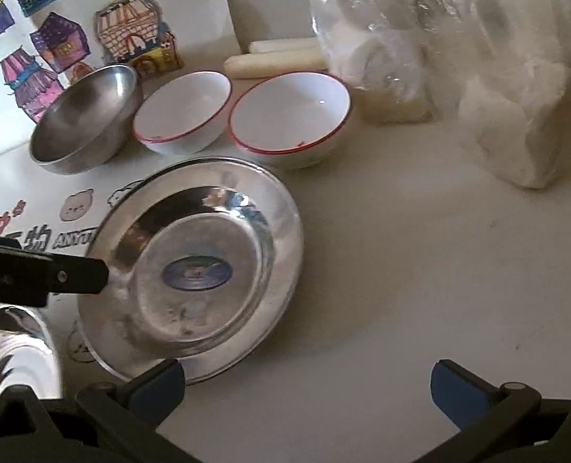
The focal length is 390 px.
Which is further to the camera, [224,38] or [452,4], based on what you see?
[224,38]

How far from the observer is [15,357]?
246 millimetres

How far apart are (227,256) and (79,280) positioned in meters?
0.102

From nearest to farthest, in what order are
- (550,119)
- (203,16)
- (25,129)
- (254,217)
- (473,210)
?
(550,119) → (473,210) → (254,217) → (203,16) → (25,129)

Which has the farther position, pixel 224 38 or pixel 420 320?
pixel 224 38

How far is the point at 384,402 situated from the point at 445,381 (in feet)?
0.293

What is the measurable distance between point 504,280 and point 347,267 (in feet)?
0.316

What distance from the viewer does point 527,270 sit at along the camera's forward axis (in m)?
0.200

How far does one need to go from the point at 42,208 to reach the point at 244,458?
1.036ft

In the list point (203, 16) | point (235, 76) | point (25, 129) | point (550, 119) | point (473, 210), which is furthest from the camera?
point (25, 129)

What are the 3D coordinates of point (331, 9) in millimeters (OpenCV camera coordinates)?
(29, -152, 232)

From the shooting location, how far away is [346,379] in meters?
0.195

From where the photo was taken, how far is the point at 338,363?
0.658 ft

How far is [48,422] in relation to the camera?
0.061m

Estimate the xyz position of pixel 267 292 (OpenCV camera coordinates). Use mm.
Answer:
(-10, 36, 223)

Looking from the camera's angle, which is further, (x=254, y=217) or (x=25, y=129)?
(x=25, y=129)

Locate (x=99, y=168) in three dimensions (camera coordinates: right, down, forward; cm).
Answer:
(-18.4, -6.6, 34.9)

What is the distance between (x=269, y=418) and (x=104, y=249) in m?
0.168

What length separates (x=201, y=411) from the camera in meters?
0.203

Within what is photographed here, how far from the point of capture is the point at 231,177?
0.892ft

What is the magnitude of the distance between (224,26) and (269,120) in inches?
4.87

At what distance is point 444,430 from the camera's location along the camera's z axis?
16.6cm

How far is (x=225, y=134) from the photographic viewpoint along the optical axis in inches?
12.62
